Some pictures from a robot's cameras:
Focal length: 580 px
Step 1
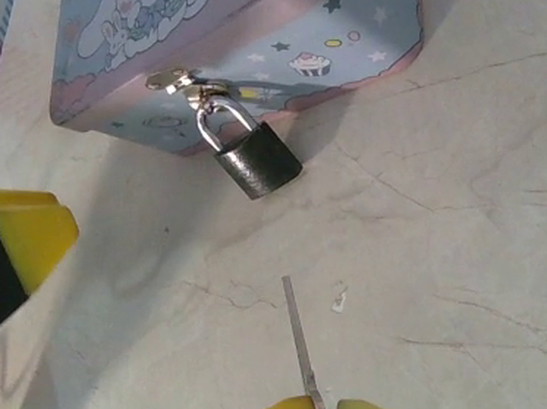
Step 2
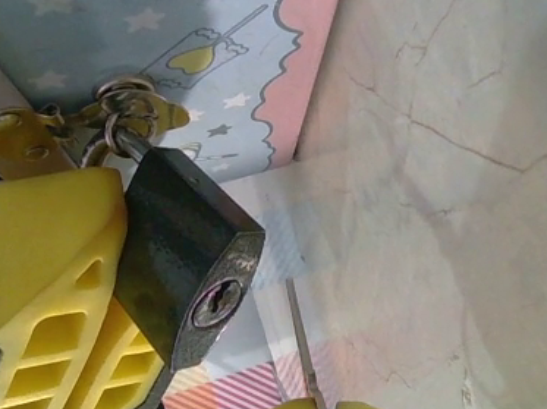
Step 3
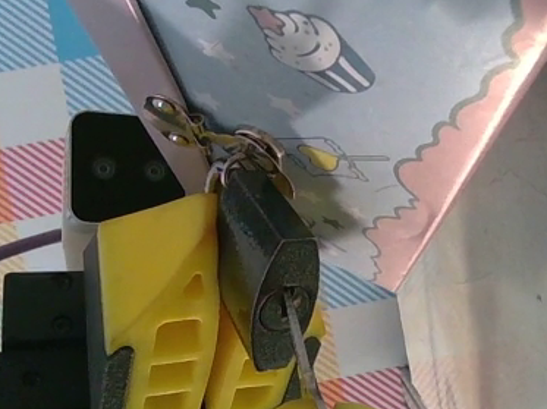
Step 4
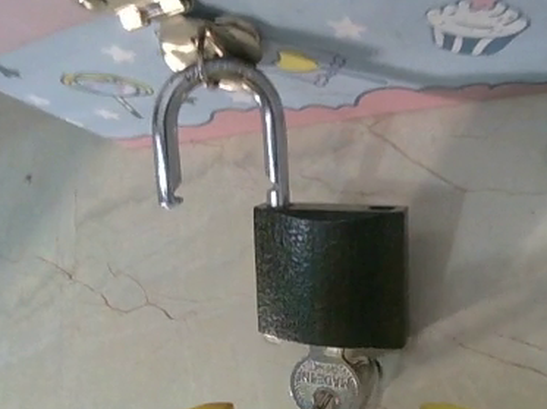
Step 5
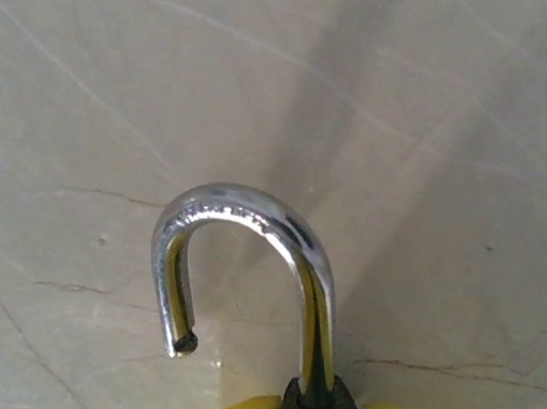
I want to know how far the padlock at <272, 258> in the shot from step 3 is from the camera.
10.4 centimetres
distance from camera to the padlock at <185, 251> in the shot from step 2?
10.1 centimetres
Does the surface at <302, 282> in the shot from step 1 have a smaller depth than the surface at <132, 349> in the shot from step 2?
No
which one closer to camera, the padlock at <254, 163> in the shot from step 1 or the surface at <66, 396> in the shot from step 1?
The padlock at <254, 163> in the shot from step 1
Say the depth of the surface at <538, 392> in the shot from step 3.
26.9 centimetres
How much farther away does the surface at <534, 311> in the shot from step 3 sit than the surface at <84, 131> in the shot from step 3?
3.9 centimetres
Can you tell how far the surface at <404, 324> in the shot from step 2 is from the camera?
13.0 centimetres
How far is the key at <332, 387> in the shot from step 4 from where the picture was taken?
12.0 centimetres
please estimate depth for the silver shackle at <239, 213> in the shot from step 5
7.8 centimetres
